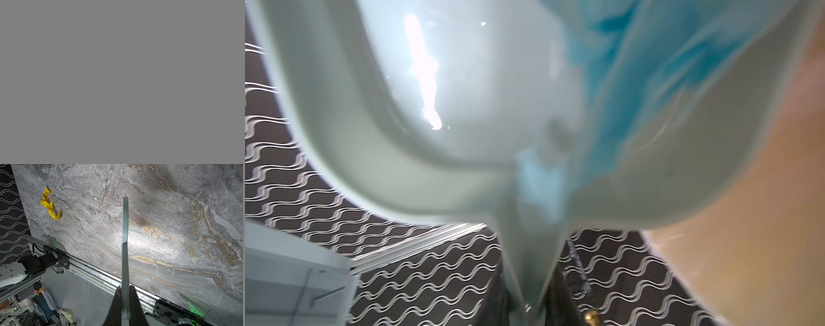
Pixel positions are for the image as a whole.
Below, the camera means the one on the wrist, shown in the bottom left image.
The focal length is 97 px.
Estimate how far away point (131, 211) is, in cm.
25.6
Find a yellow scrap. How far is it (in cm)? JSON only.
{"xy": [49, 204], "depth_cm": 40.5}
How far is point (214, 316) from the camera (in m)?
0.237
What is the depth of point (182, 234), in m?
0.217
